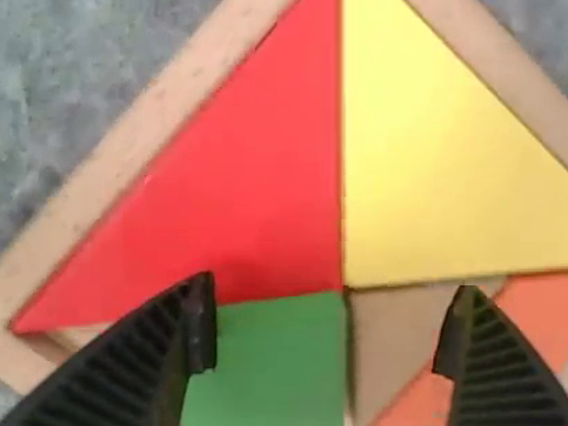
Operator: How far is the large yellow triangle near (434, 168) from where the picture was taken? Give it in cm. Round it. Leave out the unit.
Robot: 14
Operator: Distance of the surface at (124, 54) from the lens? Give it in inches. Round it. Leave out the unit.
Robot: 5
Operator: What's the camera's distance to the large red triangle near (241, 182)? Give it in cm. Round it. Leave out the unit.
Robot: 13
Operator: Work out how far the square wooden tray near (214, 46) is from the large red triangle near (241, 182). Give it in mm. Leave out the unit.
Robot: 29
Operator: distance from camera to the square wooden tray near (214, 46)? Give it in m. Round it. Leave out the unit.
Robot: 0.12
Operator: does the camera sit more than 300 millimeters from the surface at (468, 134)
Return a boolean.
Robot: false
